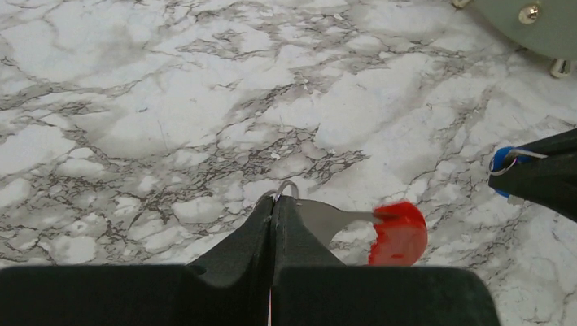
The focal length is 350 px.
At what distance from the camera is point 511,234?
0.332m

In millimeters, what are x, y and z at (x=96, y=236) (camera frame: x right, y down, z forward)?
(-146, 56, 269)

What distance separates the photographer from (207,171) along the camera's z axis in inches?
12.07

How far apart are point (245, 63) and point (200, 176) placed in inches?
5.18

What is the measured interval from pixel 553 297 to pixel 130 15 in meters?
0.491

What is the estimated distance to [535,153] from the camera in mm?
169

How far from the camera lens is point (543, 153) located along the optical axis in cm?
16.6

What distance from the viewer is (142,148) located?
1.001ft

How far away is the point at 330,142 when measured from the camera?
0.340 meters

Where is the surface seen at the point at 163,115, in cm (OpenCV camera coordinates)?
(-11.4, -4.4, 32.2)

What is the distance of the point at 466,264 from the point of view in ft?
1.022

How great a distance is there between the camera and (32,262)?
25.4 cm

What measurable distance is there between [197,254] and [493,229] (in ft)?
0.893

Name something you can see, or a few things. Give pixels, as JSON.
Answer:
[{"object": "keys", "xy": [325, 217]}]

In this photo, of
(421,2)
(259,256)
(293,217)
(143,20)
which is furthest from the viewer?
(421,2)

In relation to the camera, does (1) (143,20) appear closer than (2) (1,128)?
No

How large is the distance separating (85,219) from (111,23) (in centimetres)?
20.5

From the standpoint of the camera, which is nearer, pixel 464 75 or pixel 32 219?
pixel 32 219
